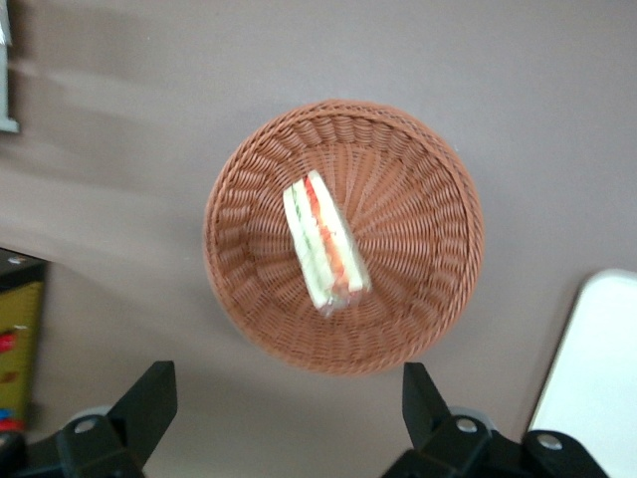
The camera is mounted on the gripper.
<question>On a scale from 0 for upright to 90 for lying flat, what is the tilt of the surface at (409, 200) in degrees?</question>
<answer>81</answer>
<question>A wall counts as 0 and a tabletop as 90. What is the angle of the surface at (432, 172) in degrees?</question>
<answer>26</answer>
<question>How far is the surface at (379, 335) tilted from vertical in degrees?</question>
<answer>35</answer>
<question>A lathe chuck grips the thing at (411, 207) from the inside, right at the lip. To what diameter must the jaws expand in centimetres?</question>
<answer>27.4</answer>
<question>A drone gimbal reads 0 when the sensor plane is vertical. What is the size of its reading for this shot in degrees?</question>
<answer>80</answer>
